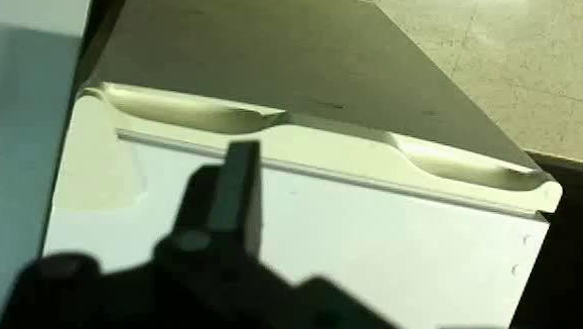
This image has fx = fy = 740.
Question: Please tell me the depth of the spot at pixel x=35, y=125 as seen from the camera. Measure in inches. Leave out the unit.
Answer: 31

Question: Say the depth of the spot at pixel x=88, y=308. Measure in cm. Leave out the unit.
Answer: 10

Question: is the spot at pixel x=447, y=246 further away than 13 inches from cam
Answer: Yes.

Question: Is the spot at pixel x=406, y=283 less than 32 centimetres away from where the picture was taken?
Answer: No.

